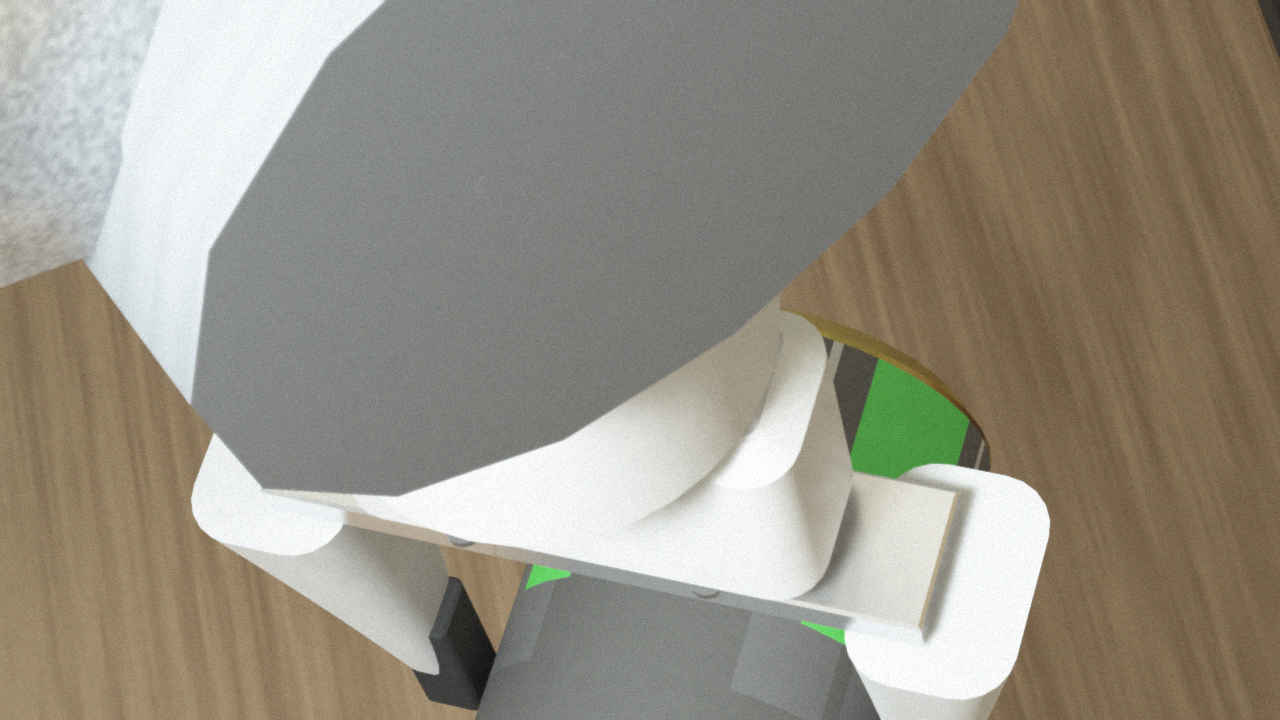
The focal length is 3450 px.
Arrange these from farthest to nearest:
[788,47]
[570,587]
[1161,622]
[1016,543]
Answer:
[1161,622]
[570,587]
[1016,543]
[788,47]

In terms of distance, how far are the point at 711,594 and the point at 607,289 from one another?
0.441ft

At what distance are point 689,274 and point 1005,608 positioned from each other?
0.437 feet

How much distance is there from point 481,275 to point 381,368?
0.012m

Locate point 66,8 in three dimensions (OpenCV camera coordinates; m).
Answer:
(-0.044, -0.027, 0.265)

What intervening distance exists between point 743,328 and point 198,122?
13.2 centimetres

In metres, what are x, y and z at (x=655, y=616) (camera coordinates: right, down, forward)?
(0.002, 0.038, 0.507)

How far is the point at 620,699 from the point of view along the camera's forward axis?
502mm

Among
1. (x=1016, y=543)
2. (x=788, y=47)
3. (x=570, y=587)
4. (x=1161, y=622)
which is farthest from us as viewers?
(x=1161, y=622)

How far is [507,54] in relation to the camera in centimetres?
27.7

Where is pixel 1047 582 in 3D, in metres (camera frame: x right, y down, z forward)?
(0.104, 0.057, 0.884)

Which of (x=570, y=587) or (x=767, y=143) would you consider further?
(x=570, y=587)

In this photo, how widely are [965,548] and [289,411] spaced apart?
0.559ft

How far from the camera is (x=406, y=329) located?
11.83 inches

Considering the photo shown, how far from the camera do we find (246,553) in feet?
1.549

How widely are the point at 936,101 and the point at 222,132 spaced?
0.088 m

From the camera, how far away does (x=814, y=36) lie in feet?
1.005

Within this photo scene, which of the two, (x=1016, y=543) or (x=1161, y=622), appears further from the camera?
(x=1161, y=622)

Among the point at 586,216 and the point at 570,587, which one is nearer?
the point at 586,216

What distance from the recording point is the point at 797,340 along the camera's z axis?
0.416m

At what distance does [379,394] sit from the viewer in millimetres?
306

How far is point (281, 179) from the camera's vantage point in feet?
0.885

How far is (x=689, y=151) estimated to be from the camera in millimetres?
308
